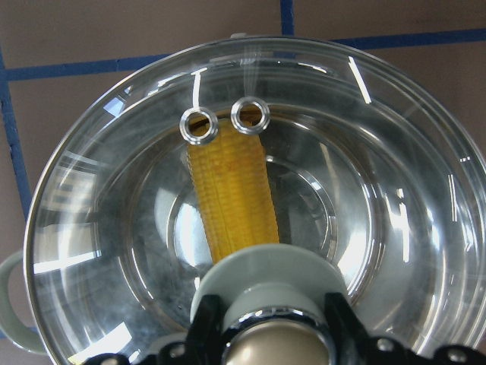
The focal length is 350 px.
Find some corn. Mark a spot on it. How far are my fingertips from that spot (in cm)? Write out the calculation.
Where the fingertips would meet: pixel (271, 312), depth ≈ 16.0 cm
Corn: pixel (231, 198), depth ≈ 21.8 cm
Ahead = object depth − fingertip depth = 21.8 − 16.0 = 5.8 cm
Right of the fingertips ≈ -2.1 cm
Down from the fingertips ≈ -4.9 cm
Total distance = √(ahead² + right² + down²) = √(5.8² + (-2.1)² + (-4.9)²) = 7.9 cm
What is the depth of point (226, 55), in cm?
17.3
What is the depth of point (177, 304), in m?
0.270
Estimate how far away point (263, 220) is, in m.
0.228
